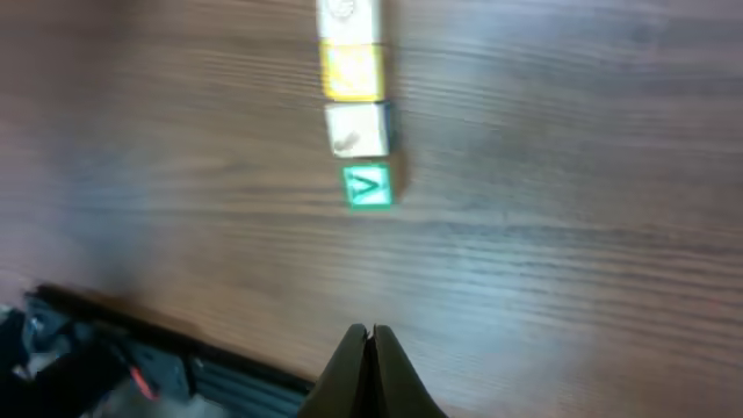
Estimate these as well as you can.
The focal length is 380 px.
Can the hand, opened 77 millimeters, get around the white block @ [356, 120]?
(A) No
(B) Yes

(B)

If I'm looking through this camera, how far away is the white block @ [356, 120]?
(A) 400 millimeters
(B) 754 millimeters
(C) 212 millimeters
(D) 113 millimeters

(C)

